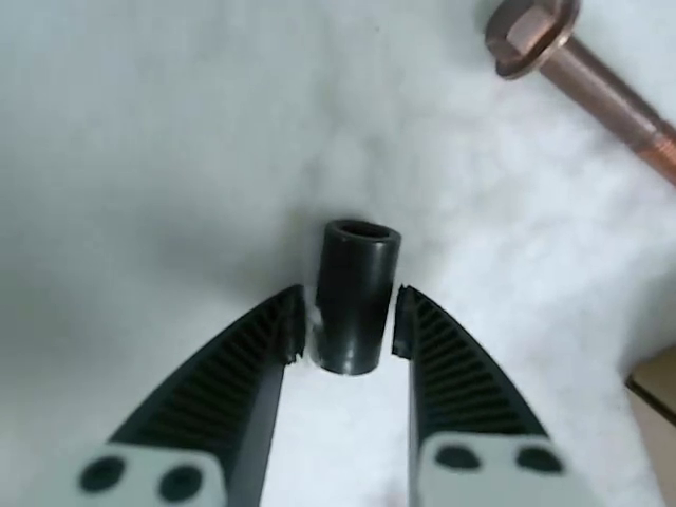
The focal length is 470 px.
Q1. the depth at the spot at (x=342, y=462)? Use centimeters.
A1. Roughly 16.2cm

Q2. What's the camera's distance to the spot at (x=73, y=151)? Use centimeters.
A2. Roughly 12.2cm

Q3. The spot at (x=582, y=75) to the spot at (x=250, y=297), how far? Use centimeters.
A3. Roughly 10.4cm

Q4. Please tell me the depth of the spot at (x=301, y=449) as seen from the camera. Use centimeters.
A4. Roughly 15.9cm

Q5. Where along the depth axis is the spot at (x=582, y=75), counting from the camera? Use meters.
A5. Roughly 0.116m

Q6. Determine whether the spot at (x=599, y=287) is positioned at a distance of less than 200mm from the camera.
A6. Yes

